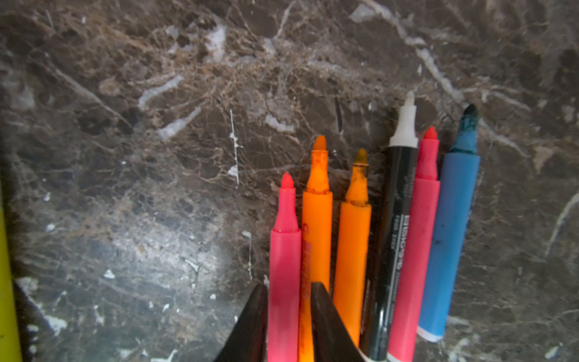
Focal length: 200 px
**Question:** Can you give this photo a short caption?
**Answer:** Colorful uncapped markers lie side by side on a dark marbled surface.

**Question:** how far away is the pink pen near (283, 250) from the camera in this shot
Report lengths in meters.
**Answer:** 0.094 m

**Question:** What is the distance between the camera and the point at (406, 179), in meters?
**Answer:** 0.100 m

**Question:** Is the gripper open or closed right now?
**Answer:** Its two dark fingertips look slightly open, with a narrow gap between them.

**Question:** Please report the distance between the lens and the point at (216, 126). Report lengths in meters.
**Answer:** 0.100 m

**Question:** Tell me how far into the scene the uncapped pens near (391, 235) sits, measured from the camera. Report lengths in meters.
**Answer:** 0.102 m

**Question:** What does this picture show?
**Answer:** A row of uncapped markers in pink, orange, black and blue lies on a dark, pale-veined stone-like surface, with dark gripper tips at the bottom and a yellow-green edge at the left.

